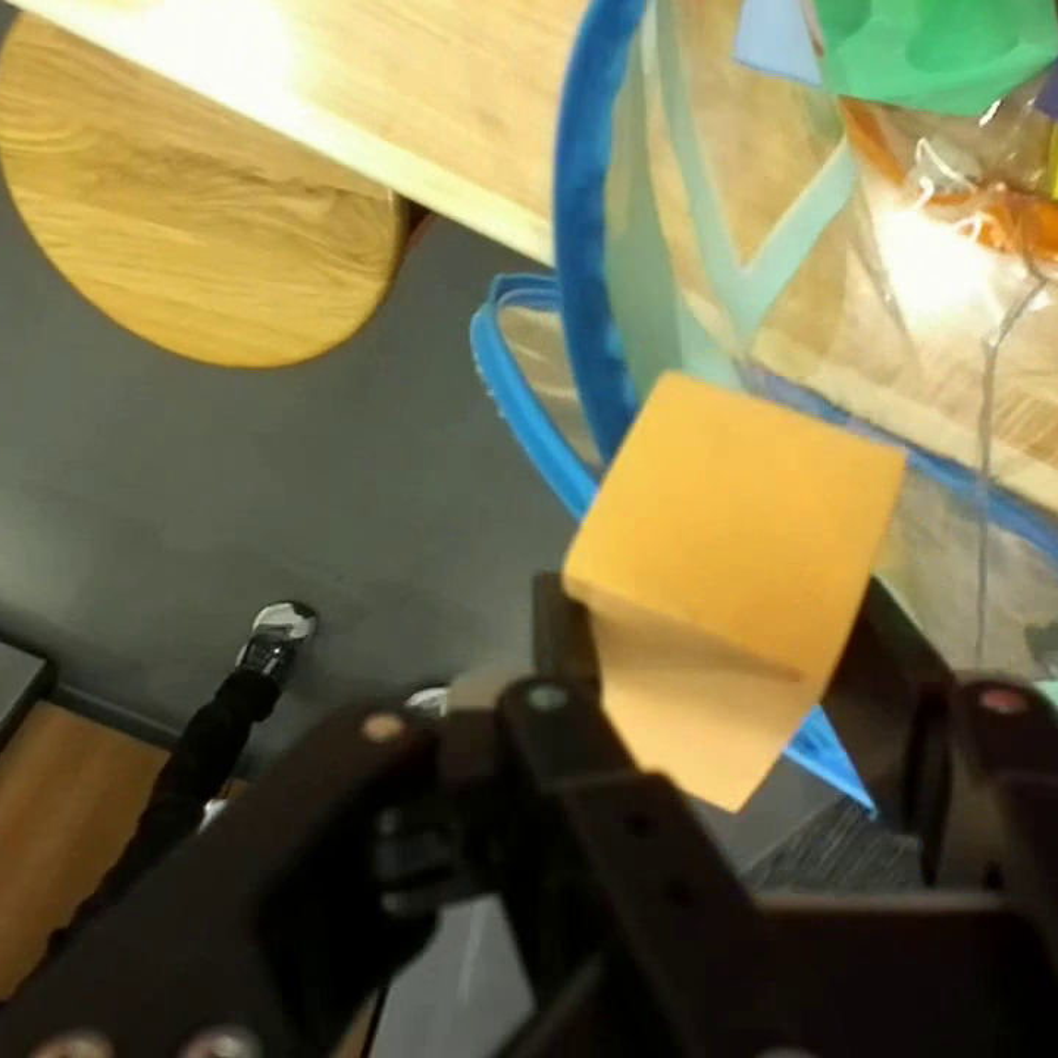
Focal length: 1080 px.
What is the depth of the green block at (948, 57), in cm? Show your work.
Real span ≈ 7.1 cm
Edge pixels: (823, 57), (1057, 57)
Span in the image = 1057 - 823 = 234 px
Distance = focal length · real span / span in the image = 1080 · 7.1 / 234 = 32.8 cm
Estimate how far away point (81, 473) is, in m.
2.063
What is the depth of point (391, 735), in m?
0.115
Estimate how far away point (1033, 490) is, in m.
0.496
